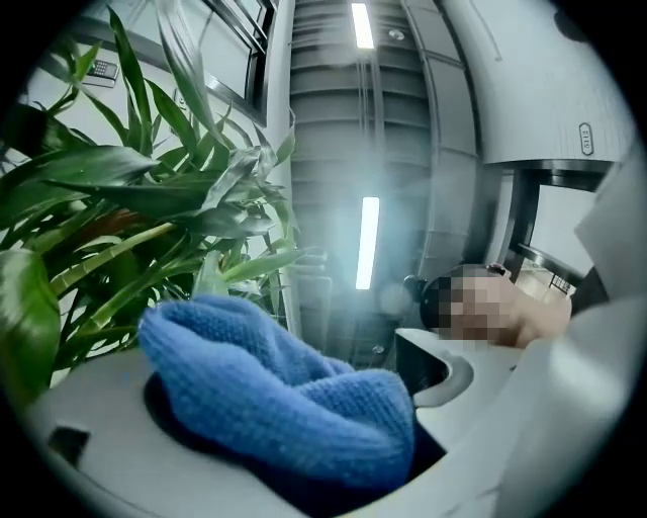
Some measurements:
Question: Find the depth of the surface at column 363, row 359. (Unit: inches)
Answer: 126.0 in

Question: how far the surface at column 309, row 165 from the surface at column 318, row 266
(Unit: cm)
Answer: 136.3 cm

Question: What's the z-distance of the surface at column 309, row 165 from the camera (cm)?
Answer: 186.6 cm

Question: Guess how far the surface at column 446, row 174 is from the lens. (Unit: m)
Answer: 1.344 m

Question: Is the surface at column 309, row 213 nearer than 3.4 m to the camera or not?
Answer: Yes

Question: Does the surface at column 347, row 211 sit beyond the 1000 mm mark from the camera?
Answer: Yes

